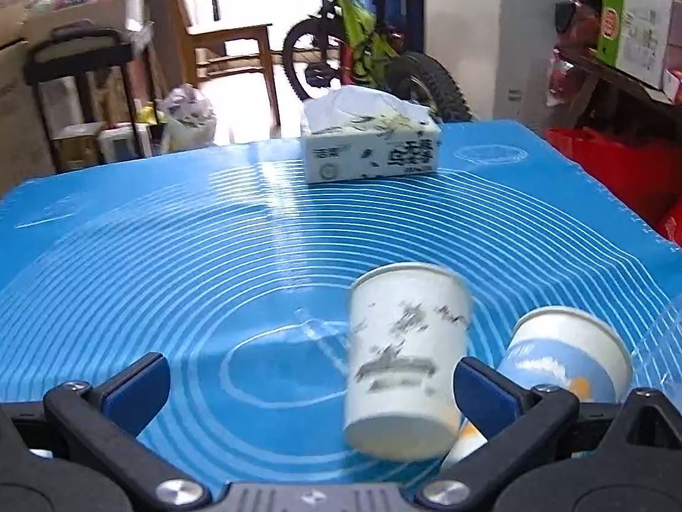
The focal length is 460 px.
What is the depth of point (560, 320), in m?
0.184
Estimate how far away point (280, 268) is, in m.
0.332
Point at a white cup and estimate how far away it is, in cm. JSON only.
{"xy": [410, 310], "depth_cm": 20.4}
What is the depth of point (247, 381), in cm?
24.8
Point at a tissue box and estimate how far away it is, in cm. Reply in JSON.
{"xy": [356, 134], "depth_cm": 41.1}
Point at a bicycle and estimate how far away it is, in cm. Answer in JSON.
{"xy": [376, 62], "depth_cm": 93.5}
